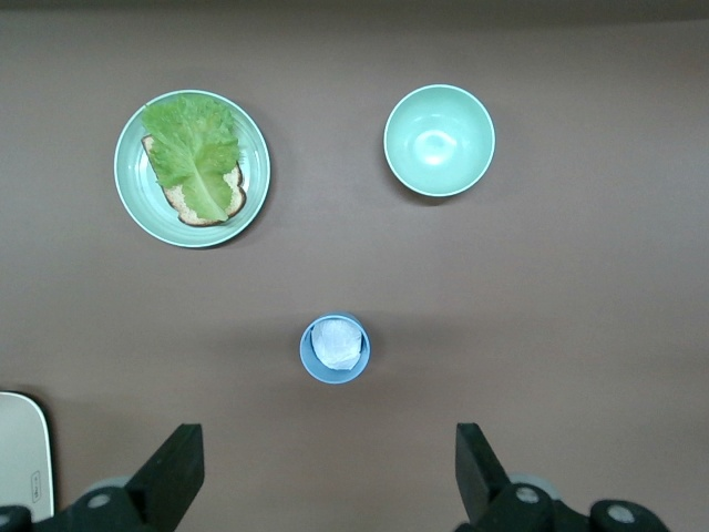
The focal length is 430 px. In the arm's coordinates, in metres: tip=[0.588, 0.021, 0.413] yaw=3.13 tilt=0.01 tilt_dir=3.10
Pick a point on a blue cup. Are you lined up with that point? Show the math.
Blue cup: pixel (328, 376)
Where the gripper would land: (349, 289)
Offset right in the picture: about -0.027 m
Offset up in the picture: about -0.102 m
Picture right, in the arm's axes = (cos(yaw), sin(yaw)) = (cos(3.13), sin(3.13)) = (-1.000, 0.012)
Picture up, in the arm's axes = (-sin(yaw), cos(yaw)) = (-0.012, -1.000)
Move = offset right * picture right + offset up * picture up = -0.027 * (-1.000, 0.012) + (-0.102) * (-0.012, -1.000) = (0.028, 0.102) m
New position = tip + move = (0.588, 0.021) + (0.028, 0.102) = (0.616, 0.123) m
Length of the move = sqrt(0.028^2 + 0.102^2) = 0.106 m
Lined up (within 0.02 m)? 0.106 >= 0.02, so no
